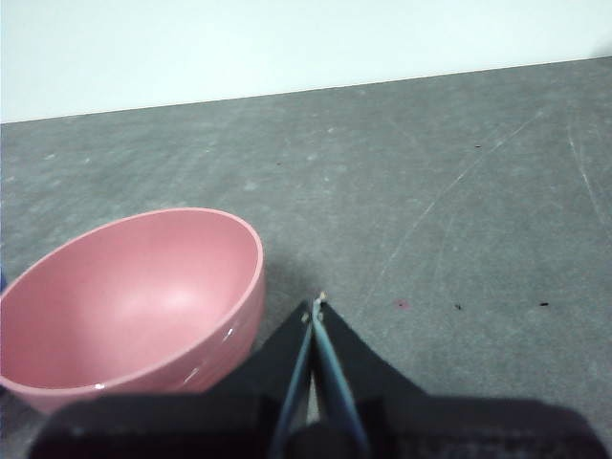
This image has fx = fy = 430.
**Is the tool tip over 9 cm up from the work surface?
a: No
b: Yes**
b

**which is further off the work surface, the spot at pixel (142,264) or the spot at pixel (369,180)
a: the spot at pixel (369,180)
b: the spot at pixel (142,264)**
b

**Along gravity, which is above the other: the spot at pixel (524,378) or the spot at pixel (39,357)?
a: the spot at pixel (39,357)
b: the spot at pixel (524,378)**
a

